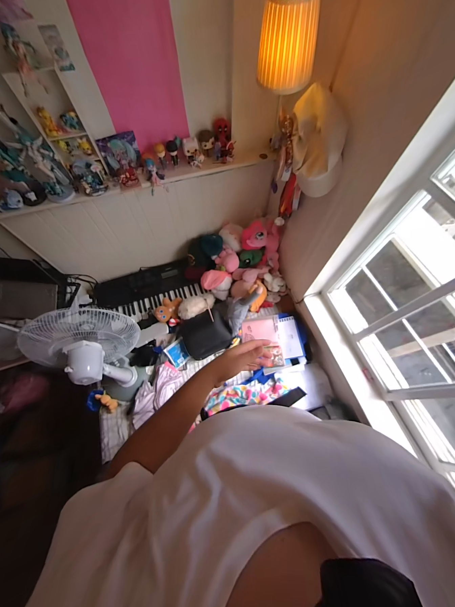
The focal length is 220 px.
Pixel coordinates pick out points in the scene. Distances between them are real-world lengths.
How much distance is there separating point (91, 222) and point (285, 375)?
1.260 meters

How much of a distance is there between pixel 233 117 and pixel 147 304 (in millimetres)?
1044

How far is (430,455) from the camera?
90.1 centimetres

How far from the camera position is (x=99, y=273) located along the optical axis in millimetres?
1364

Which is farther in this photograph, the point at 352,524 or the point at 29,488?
the point at 29,488

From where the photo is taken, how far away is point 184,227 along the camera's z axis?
124.9 centimetres

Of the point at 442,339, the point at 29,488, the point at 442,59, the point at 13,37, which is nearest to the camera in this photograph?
the point at 442,59

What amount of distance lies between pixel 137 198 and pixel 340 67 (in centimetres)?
85.8

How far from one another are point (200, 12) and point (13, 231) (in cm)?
107.2

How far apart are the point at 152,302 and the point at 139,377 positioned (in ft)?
1.497

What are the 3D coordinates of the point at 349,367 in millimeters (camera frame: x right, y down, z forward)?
(605, 316, 1069)

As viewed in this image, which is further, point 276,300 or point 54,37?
point 276,300

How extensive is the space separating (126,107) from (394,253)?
4.565 ft

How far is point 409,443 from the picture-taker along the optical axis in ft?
3.013

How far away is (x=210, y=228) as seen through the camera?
4.307 feet

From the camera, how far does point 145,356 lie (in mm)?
1231

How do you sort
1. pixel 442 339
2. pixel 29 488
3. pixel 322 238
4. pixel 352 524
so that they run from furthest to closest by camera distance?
1. pixel 29 488
2. pixel 442 339
3. pixel 322 238
4. pixel 352 524

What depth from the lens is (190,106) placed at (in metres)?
0.816

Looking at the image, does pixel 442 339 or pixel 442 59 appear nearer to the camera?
pixel 442 59

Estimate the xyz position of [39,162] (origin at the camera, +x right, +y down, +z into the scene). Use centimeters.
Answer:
(-64.0, -47.9, 73.5)

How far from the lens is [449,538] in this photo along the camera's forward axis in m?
0.165

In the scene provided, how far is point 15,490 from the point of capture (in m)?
1.321

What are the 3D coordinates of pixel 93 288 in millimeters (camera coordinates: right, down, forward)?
(-841, -97, 1352)
